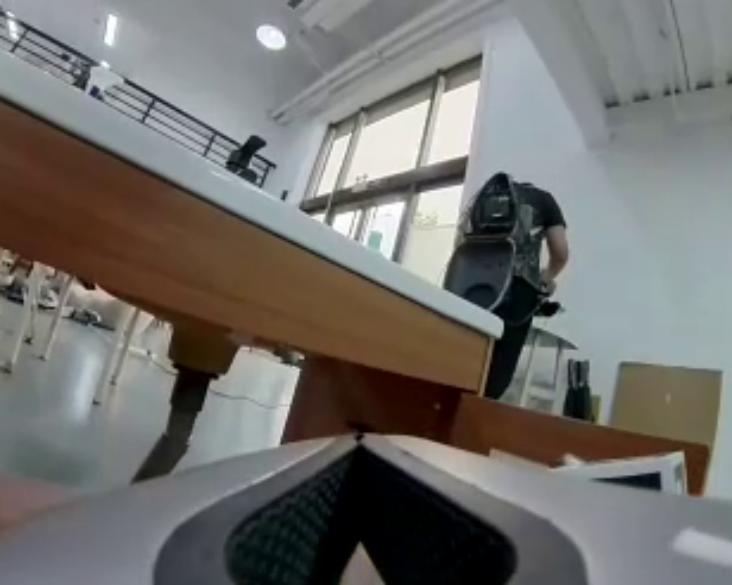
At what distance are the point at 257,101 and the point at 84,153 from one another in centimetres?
772.7

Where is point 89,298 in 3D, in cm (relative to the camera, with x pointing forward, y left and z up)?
(237.5, 215.5, -8.5)

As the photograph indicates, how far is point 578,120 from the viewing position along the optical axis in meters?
2.234

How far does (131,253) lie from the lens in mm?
181

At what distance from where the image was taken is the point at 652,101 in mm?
2038

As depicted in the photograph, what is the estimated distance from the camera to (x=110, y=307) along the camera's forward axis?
2425 millimetres

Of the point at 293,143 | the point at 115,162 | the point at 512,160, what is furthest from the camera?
the point at 293,143

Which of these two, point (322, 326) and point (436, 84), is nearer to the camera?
point (322, 326)

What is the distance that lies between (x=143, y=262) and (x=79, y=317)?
2839 millimetres

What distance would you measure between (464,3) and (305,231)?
4984mm

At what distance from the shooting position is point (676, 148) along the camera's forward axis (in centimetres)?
193.9

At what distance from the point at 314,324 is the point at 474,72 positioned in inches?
196.78

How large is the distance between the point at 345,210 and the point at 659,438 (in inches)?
195.65

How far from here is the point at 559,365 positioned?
197.4 centimetres

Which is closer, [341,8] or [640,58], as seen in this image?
[640,58]

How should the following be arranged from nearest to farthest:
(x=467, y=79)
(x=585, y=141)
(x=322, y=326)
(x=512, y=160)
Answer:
(x=322, y=326) < (x=585, y=141) < (x=512, y=160) < (x=467, y=79)

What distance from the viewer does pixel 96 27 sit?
14.711ft

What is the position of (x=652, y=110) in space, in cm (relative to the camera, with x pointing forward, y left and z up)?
(203.5, -212.5, 128.5)

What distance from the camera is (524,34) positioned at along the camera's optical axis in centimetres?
321.4

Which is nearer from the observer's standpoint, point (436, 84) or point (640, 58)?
point (640, 58)

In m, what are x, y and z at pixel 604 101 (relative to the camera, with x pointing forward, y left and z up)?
(2.245, -1.862, 1.435)

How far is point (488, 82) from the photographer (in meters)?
3.415

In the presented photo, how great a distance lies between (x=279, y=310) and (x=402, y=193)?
4221mm
